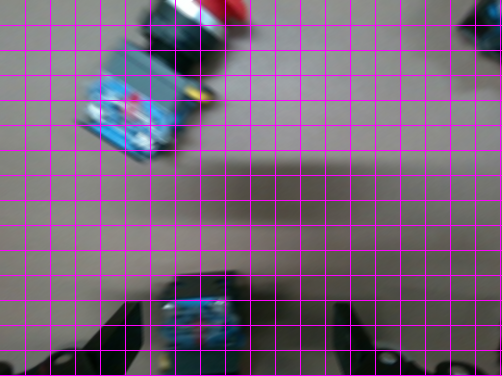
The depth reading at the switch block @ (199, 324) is 0.148 m.
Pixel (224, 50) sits 0.148 m from the camera.
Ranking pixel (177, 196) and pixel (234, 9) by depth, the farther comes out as pixel (177, 196).
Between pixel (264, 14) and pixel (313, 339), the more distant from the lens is pixel (313, 339).
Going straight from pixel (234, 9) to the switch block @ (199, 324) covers 0.135 m.
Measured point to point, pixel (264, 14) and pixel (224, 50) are 0.024 m apart.
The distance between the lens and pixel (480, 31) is 0.135 m.
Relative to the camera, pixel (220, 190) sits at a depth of 0.163 m.
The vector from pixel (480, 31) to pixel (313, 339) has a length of 0.170 m.
